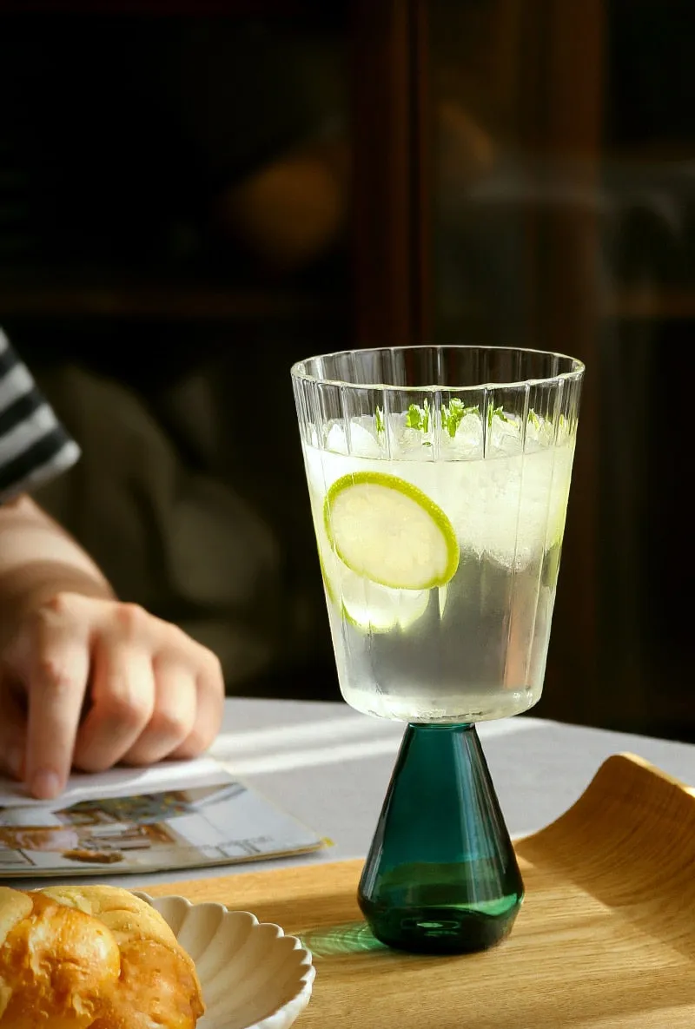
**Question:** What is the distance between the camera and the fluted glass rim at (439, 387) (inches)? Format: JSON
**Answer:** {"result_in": 24.0}

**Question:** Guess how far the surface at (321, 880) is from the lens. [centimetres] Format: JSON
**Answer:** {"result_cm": 69.8}

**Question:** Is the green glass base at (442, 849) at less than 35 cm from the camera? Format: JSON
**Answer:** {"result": false}

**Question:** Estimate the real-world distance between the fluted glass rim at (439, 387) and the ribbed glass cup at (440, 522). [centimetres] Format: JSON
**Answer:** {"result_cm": 3.9}

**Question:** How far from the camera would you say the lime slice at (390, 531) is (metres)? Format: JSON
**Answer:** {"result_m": 0.617}

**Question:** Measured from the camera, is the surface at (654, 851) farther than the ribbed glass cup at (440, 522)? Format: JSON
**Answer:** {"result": true}

